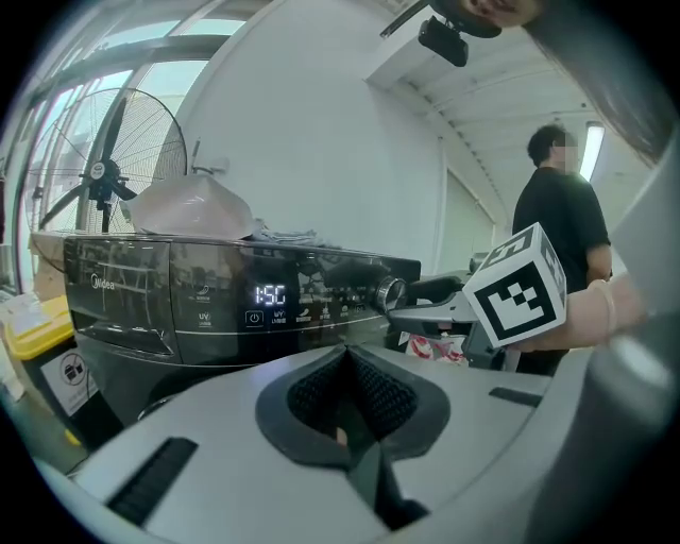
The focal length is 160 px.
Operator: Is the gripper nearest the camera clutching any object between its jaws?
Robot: No, it doesn't appear to be holding anything
Operator: How far off is the lit display near (268, 295) from whoever took this picture?
Robot: Looks like 16 cm.
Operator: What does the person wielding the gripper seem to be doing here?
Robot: Operating a washing machine's controls
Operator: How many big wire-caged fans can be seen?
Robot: One
